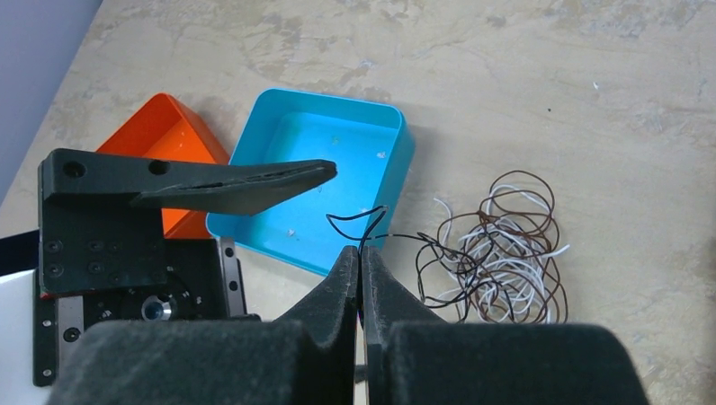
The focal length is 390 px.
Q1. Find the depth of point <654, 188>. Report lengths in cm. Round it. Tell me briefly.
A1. Looking through the camera, point <654, 188> is about 35 centimetres away.

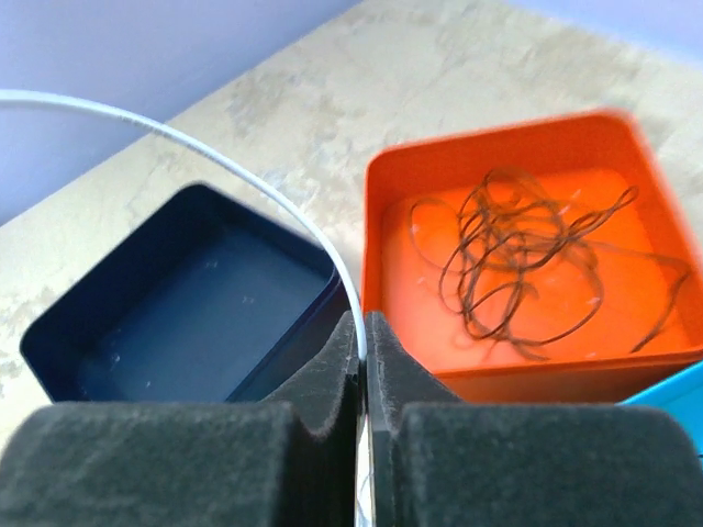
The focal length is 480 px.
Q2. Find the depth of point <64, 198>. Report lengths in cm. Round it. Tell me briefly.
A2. Looking through the camera, point <64, 198> is about 56 centimetres away.

